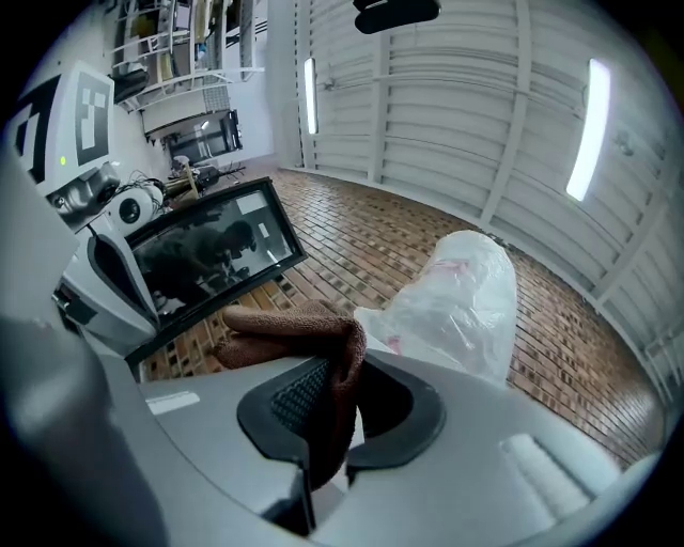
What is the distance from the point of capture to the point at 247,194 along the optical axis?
21.26 inches

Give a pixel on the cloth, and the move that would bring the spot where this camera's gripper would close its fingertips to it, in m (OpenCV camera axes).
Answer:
[289, 327], offset (-0.028, -0.016, -0.010)

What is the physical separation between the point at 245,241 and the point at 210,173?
9.472 ft

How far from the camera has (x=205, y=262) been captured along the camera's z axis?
1.481ft

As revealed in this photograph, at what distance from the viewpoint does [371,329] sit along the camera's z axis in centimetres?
21.6

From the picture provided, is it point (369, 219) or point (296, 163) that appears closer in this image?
point (369, 219)

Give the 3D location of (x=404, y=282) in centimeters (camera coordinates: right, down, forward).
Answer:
(28.3, 6.3, 73.7)

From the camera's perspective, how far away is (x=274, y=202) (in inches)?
23.49

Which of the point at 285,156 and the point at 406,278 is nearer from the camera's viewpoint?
the point at 406,278

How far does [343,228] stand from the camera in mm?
1095

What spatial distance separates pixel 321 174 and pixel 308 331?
2775mm

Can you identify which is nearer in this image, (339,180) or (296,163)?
(339,180)

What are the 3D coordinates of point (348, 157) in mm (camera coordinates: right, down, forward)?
(68, -1797, 2292)

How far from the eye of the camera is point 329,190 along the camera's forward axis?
1.709 metres

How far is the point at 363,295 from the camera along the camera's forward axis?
26.98 inches

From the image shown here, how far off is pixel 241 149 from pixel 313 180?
2.383 metres

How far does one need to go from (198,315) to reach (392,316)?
57.3 cm

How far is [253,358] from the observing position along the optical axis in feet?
0.312
